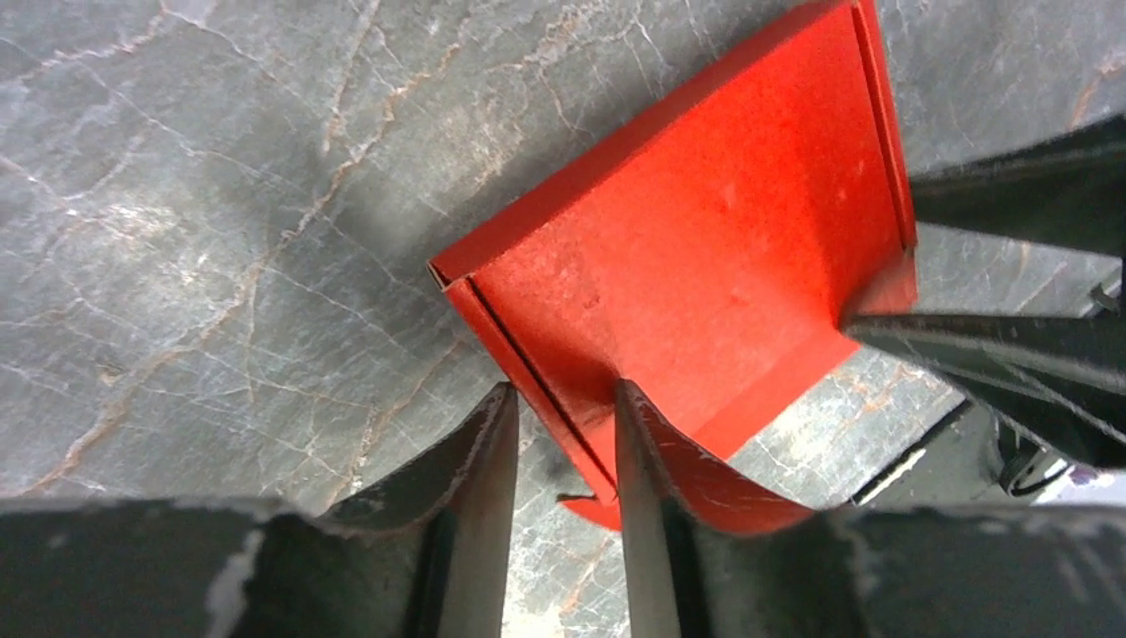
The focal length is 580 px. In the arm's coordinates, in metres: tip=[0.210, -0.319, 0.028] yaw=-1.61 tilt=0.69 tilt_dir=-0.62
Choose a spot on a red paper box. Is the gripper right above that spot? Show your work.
Red paper box: at (669, 271)
Where the gripper would land: (564, 392)
Error right in the picture ≈ 0.028 m
Error up in the picture ≈ 0.030 m
Picture right, in the arm's axes = (cos(yaw), sin(yaw)) = (cos(-1.61), sin(-1.61)) = (-0.039, -0.999)
Picture up, in the arm's axes = (-sin(yaw), cos(yaw)) = (0.999, -0.039)
Move = error right · picture right + error up · picture up = 0.028 · (-0.039, -0.999) + 0.030 · (0.999, -0.039) = (0.029, -0.029) m
Goal = tip + move = (0.210, -0.319) + (0.029, -0.029) = (0.239, -0.348) m
Distance to move = √(0.029² + (-0.029)²) = 0.041 m
Lined up (within 0.02 m)? 0.041 ≥ 0.02, so no
